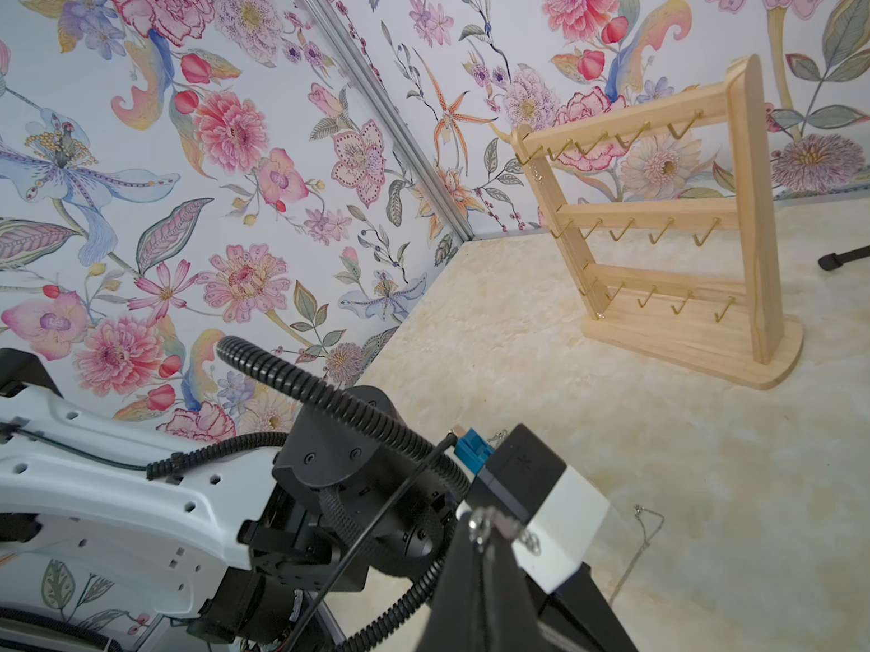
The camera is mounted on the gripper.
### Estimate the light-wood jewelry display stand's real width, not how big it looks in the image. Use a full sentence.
In reality, the light-wood jewelry display stand is 0.230m wide.

